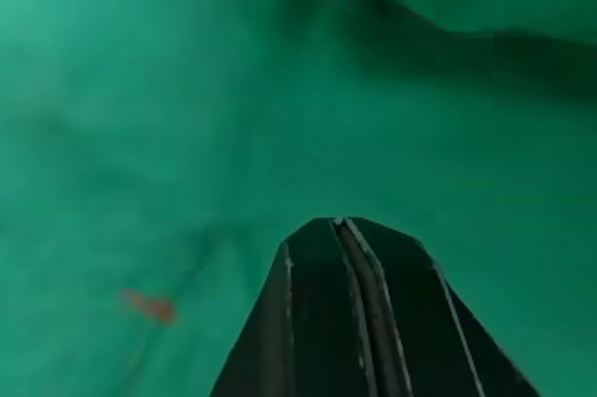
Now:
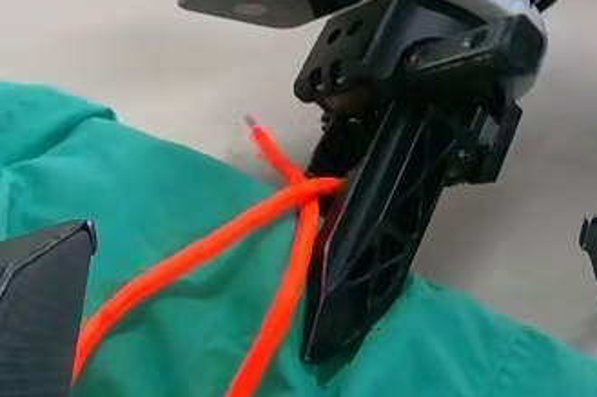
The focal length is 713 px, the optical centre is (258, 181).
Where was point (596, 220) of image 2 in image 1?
on the gripper
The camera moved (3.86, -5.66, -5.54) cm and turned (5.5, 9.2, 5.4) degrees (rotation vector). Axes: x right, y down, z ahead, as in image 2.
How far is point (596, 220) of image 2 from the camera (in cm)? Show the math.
Match in image 1: it moves with the camera, so can't triangulate
Estimated depth ≈ 10.2 cm
